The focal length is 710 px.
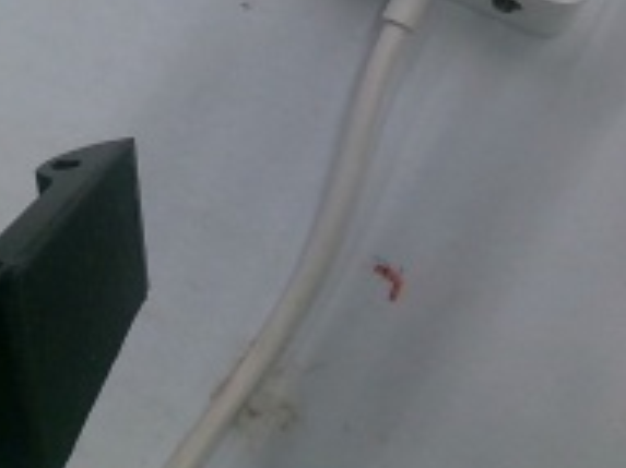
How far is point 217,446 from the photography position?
0.706 ft

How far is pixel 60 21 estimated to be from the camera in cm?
22.3

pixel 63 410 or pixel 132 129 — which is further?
pixel 132 129

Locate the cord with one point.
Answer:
[322, 240]

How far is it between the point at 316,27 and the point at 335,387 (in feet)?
0.35

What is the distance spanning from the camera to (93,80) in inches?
8.70

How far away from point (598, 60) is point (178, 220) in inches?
5.18

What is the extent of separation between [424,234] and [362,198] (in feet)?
0.07

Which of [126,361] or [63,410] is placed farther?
[126,361]

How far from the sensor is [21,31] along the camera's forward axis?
225 millimetres

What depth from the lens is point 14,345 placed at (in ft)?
0.25

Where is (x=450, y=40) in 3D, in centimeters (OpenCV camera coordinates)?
(4.0, -5.7, 20.4)

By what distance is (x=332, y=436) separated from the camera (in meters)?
0.21

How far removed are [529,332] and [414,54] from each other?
0.09 meters

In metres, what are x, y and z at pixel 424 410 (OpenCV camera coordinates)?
(0.032, 0.050, 0.206)

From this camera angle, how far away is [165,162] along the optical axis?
8.56 inches

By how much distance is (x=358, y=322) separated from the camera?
0.685 ft
